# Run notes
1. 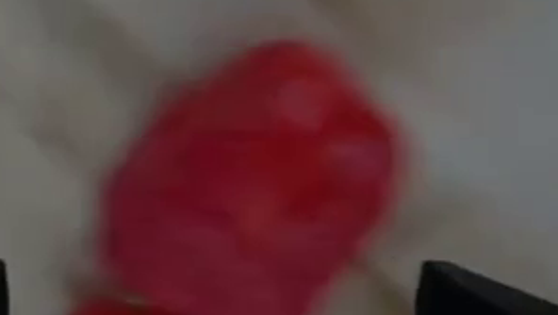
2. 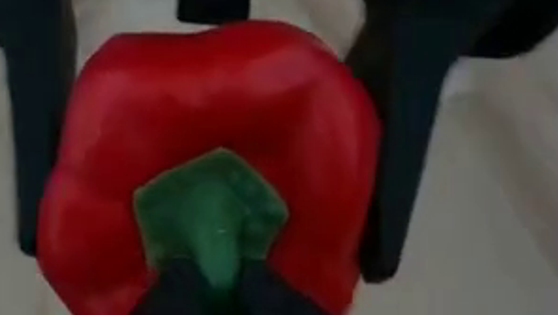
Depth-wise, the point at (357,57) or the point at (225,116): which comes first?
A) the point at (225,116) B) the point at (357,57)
A
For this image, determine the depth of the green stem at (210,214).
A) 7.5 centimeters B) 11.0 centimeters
B
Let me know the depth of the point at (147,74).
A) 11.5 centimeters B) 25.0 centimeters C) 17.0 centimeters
A
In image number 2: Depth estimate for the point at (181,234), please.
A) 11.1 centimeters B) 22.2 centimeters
A
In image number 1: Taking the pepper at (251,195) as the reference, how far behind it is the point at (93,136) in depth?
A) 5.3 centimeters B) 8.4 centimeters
A
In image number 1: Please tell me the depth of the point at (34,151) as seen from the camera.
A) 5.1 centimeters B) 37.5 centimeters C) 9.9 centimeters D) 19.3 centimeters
D
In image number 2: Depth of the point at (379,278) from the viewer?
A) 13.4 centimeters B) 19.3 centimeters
A
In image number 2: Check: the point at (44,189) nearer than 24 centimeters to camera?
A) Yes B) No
A
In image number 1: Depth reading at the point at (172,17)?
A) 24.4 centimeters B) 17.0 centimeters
B
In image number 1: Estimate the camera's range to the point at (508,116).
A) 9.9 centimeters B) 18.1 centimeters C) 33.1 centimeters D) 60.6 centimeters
B
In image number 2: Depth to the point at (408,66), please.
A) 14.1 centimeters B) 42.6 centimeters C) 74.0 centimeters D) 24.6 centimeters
A
